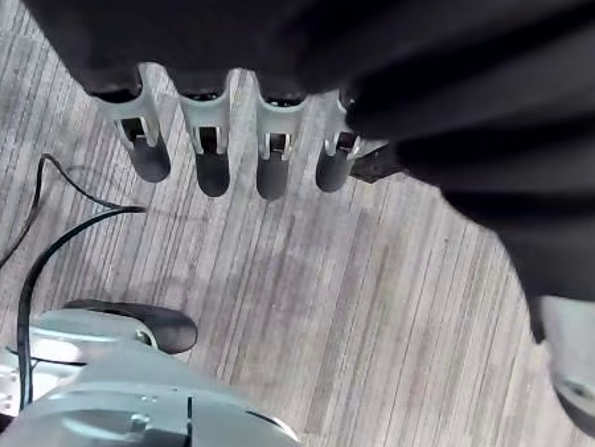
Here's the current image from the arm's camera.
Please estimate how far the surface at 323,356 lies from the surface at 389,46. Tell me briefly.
Estimated: 65.7 centimetres.
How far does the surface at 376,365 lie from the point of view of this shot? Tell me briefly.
Depth: 71.0 centimetres.
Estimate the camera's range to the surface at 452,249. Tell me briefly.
79.4 centimetres.
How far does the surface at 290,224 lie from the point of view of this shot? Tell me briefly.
I'd estimate 68.1 centimetres.
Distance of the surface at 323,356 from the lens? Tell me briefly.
The depth is 67.5 centimetres.
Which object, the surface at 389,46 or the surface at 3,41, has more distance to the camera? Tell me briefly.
It would be the surface at 3,41.
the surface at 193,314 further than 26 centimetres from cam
Yes
